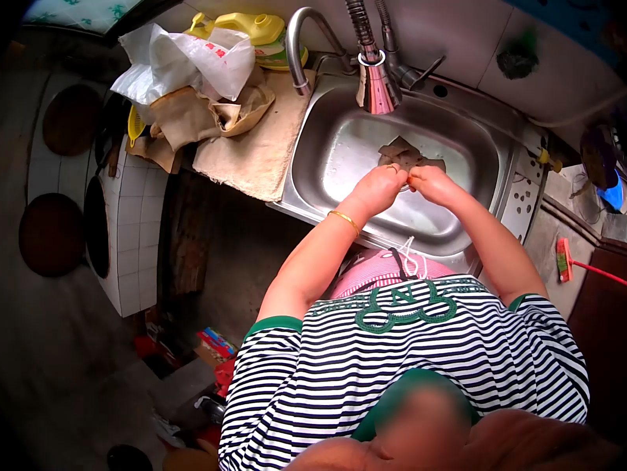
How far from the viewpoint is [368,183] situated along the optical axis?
0.433 m

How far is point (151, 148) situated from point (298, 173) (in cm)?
60.2

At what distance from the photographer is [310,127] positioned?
0.552 meters

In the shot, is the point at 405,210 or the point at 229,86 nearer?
the point at 229,86

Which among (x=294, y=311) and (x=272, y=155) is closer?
(x=294, y=311)

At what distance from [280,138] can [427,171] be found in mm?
343

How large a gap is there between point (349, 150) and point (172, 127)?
0.498 m

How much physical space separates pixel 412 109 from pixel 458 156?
0.579ft

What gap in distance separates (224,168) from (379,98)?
49.1 centimetres

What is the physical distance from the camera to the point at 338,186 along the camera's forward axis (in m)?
0.683

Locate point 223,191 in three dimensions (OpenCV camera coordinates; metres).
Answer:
(-0.681, -0.334, 1.723)

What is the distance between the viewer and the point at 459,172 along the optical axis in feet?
1.820

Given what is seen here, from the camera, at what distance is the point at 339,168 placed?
2.219 ft

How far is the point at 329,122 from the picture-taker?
595 mm

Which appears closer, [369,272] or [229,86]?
[369,272]

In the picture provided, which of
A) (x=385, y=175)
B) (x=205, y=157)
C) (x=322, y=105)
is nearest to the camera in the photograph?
(x=385, y=175)

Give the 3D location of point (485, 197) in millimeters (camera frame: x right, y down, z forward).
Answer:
(402, -89, 457)

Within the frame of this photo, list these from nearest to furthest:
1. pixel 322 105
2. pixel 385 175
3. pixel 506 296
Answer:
pixel 506 296 → pixel 385 175 → pixel 322 105

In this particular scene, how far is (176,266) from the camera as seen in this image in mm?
1481

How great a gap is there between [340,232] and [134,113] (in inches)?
33.95

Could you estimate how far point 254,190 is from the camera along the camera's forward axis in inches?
22.84

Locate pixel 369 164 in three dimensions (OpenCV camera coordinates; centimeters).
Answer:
(15.7, -20.2, 65.1)

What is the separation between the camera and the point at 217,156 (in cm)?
61.9
